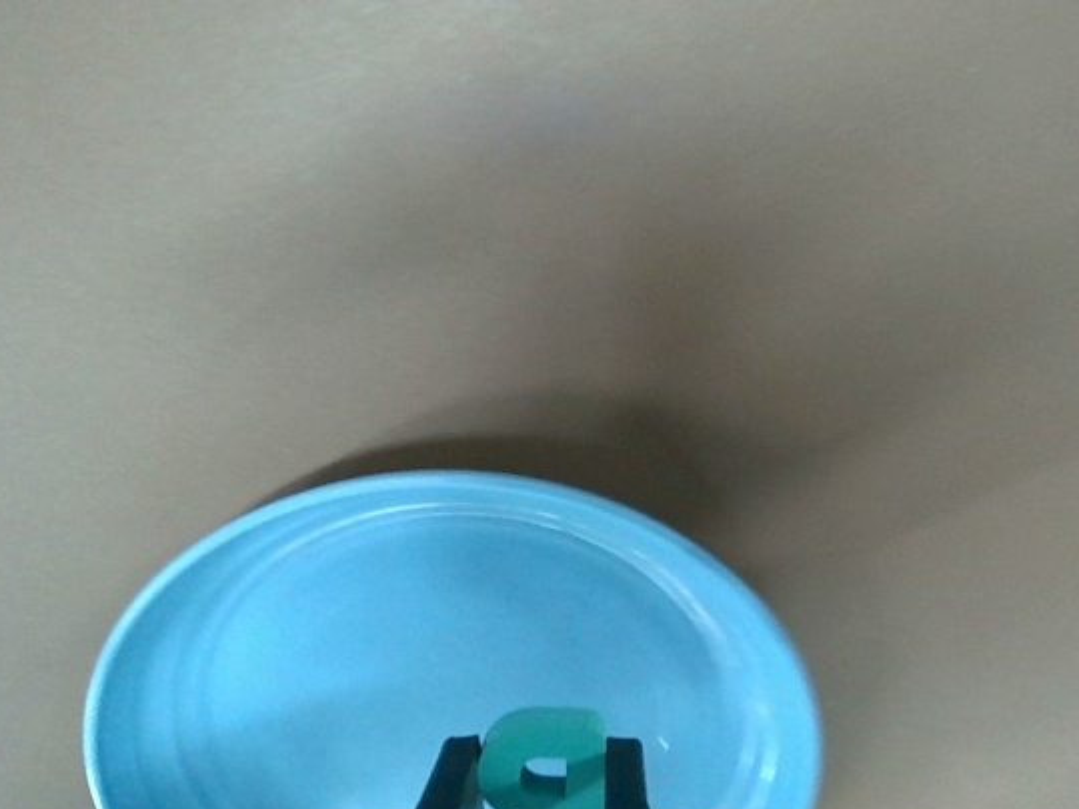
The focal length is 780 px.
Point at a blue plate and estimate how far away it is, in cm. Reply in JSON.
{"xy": [283, 685], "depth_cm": 22.1}
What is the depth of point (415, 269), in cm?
18.1
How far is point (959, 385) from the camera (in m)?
0.200
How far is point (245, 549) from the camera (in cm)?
19.1
